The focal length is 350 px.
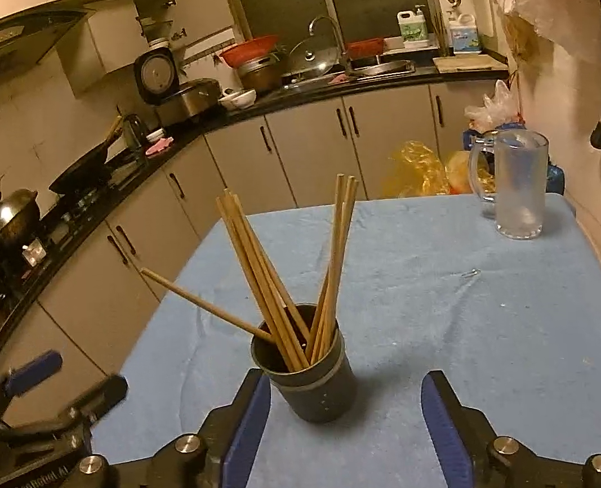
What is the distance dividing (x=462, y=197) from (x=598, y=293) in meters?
0.301

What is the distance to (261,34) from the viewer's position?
181.6cm

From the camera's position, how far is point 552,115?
720mm

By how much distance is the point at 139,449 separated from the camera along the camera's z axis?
34.5 centimetres

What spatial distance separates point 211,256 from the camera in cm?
64.9

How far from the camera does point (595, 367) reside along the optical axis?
0.245 m

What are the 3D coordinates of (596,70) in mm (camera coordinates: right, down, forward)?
(543, -367, 417)

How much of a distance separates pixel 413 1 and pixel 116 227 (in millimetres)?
1813

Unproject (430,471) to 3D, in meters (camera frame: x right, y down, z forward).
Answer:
(0.110, 0.199, 0.239)

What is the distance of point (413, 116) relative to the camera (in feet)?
4.353

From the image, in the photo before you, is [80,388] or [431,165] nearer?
[431,165]

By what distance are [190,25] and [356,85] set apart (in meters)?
1.240

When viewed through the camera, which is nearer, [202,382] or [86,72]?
[202,382]

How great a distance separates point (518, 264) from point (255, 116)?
138.2cm

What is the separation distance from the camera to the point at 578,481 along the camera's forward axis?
4.8 cm

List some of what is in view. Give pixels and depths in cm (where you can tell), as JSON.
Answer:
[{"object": "wok", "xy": [10, 219]}, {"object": "blue cloth-covered table", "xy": [464, 321], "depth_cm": 36.0}, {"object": "frosted glass mug", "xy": [517, 186]}, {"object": "dark cup", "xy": [312, 383], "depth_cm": 27.5}]

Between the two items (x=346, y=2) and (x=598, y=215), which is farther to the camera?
(x=346, y=2)

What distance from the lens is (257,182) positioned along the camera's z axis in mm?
1750
